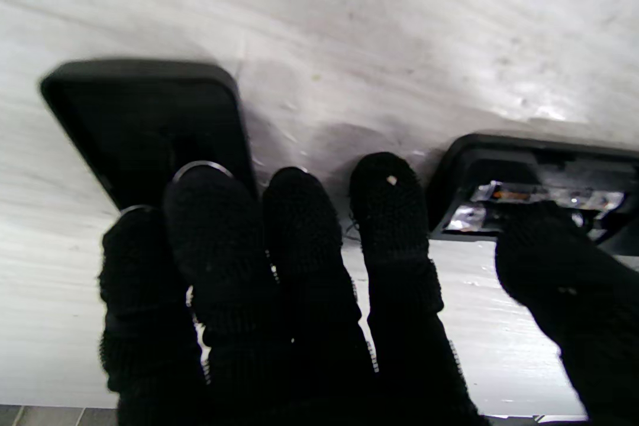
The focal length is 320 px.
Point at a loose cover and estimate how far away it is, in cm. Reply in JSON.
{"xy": [147, 118], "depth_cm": 6.3}
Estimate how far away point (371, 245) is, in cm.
7.4
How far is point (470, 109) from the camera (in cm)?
7.7
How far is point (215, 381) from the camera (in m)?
0.061
